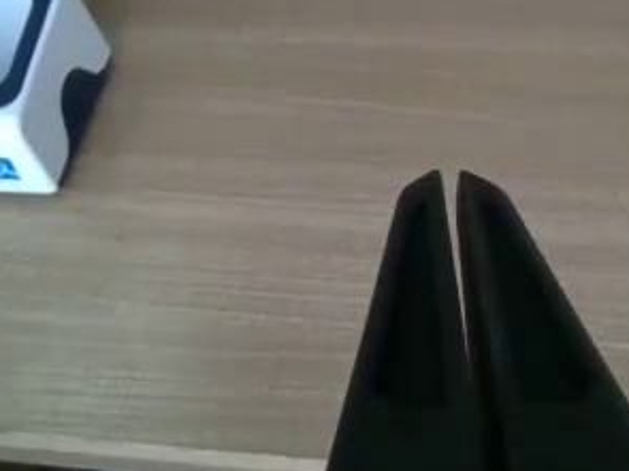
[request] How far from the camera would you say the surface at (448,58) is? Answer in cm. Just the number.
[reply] 36.9
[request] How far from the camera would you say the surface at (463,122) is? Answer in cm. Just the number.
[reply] 34.7
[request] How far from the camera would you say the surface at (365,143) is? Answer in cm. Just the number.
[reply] 35.0
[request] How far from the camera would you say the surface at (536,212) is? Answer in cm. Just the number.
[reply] 31.6
